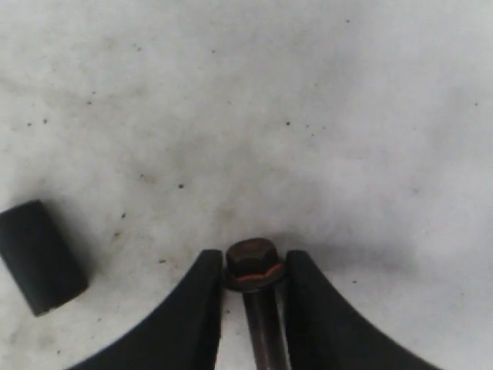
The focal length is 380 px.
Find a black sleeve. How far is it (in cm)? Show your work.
Position in the image: (41, 257)
Edges: (10, 208), (65, 302)
Size in the image = sqrt((65 - 10)^2 + (302 - 208)^2) = 109 px
Physical size: about 3.4 cm
Distance from the camera = focal length * physical size / size in the image = 380 * 3.4 / 109 = 11.9 cm
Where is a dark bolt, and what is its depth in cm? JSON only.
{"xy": [254, 266], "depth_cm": 10.9}
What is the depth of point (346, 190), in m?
0.126
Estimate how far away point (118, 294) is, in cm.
13.4
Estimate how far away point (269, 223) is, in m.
0.128
